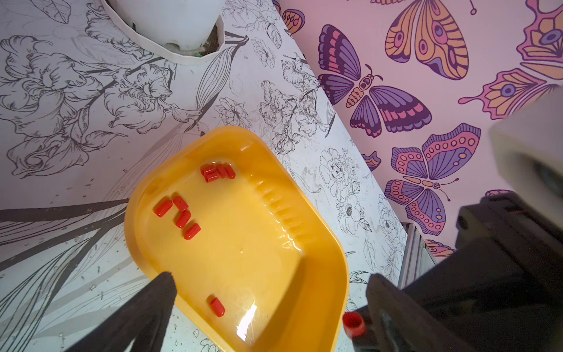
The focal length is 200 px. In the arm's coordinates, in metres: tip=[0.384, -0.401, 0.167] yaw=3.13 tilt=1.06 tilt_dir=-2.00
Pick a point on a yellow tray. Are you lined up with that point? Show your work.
Yellow tray: at (264, 257)
Where the gripper would land if lowered straight down: (188, 279)
Error right in the picture ≈ 0.096 m
Error up in the picture ≈ 0.023 m
Picture right, in the arm's axes = (cos(yaw), sin(yaw)) = (cos(3.13), sin(3.13)) = (-1.000, 0.012)
Picture up, in the arm's axes = (-sin(yaw), cos(yaw)) = (-0.012, -1.000)
Move = error right * picture right + error up * picture up = 0.096 * (-1.000, 0.012) + 0.023 * (-0.012, -1.000) = (-0.096, -0.022) m
New position = tip + move = (0.384, -0.401) + (-0.096, -0.022) = (0.288, -0.423) m
Distance to move = sqrt((-0.096)^2 + (-0.022)^2) = 0.098 m
Lined up (within 0.02 m)? 0.098 >= 0.02, so no
